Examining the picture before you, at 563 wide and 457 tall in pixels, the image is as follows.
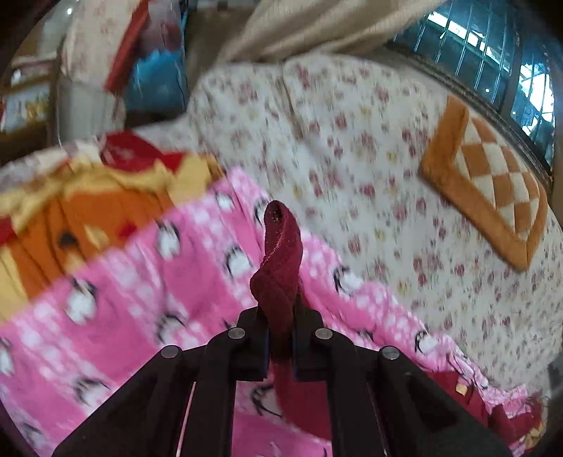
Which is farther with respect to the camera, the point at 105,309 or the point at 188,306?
the point at 188,306

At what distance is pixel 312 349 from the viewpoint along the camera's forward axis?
7.2cm

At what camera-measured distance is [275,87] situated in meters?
0.405

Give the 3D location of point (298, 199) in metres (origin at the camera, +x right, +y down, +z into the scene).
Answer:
(0.030, -0.065, 0.386)

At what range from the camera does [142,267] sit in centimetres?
19.6

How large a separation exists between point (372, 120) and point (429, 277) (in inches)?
12.53

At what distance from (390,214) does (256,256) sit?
25.2 centimetres

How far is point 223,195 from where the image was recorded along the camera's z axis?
0.345 metres

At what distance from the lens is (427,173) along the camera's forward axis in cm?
31.9

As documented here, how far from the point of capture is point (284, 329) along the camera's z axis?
0.085 meters

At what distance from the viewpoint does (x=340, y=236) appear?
36.8cm

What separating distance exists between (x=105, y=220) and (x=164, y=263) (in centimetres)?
9.4

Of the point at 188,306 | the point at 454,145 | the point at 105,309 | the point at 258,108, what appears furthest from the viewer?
the point at 258,108

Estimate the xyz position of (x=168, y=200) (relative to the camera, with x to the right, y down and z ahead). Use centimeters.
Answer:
(-15.6, -4.9, 26.6)

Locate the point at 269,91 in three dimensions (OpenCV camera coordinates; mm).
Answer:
(-28, -327, 411)

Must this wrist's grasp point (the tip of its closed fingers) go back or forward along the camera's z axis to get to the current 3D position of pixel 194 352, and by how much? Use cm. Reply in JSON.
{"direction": "back", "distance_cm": 6.1}

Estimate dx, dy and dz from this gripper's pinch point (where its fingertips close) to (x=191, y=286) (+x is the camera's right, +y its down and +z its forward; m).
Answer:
(-0.114, 0.029, 0.121)

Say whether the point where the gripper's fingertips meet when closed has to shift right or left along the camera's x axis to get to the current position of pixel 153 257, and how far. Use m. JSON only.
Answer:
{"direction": "left", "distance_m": 0.143}

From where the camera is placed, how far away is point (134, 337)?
174 mm

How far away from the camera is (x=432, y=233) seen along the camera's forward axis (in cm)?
33.7

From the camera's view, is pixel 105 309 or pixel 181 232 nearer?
pixel 105 309

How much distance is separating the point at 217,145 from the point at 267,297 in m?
0.440

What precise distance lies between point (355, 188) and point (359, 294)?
193mm

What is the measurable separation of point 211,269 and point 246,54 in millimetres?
585

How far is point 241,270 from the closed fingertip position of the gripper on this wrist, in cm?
19.3

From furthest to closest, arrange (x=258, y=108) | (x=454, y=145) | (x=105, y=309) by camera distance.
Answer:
(x=258, y=108) → (x=454, y=145) → (x=105, y=309)

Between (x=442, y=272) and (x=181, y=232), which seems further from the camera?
(x=442, y=272)
